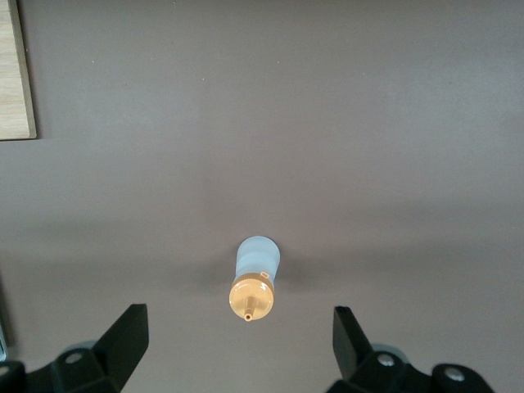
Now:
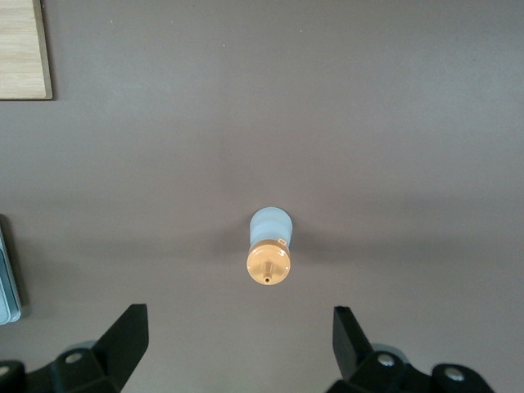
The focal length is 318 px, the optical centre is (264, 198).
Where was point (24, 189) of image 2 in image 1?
[10, 228]
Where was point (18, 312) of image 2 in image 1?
[3, 354]
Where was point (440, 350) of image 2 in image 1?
hidden
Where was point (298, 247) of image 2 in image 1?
[286, 276]
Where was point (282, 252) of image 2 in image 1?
[265, 286]
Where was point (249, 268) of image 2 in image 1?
[231, 303]
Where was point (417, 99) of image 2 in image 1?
[396, 123]
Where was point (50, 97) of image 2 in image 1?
[34, 136]
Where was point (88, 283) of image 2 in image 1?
[76, 320]
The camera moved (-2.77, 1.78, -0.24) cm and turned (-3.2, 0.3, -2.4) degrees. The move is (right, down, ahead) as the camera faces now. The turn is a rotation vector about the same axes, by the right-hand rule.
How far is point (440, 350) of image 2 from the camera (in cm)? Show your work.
Same point in image 1: hidden, so can't triangulate
Depth ≈ 57.2 cm
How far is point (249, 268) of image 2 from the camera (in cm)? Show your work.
Same point in image 1: (231, 303)
Lens distortion: small
Without the rotation = (231, 303) rotated by (3.2, -0.3, 2.4) degrees = (226, 282)
Parallax in x = 226 - 249 = -23 px
Pixels from centre = 226 - 264 = -38 px
Depth = (focal length × move right - pixels from centre × move ahead) / parallax = (318 × (-2.77) - (-38) × (-0.24)) / (-23) = (-880.86 - 9.12) / (-23) = -889.98 / (-23) = 38.7 cm
